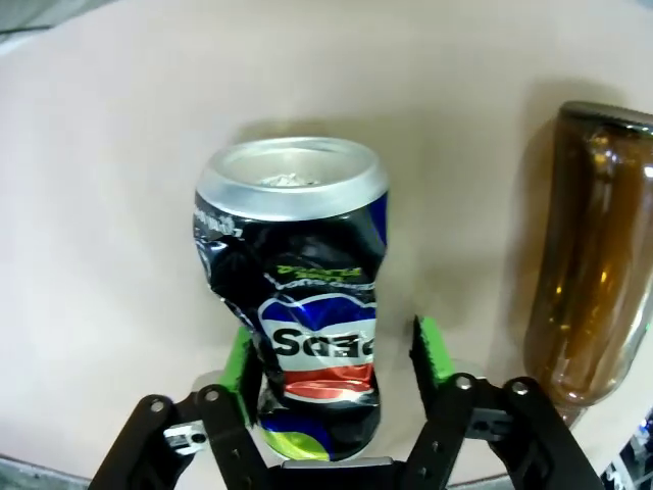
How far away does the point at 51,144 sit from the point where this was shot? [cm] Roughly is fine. about 11 centimeters
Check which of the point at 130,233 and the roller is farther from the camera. not in view
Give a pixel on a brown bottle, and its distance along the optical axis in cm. 592,264, 10 centimeters
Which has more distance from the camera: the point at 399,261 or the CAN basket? CAN basket not visible
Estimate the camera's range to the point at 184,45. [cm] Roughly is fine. about 10 centimeters
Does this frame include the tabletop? yes
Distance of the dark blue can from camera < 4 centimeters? no
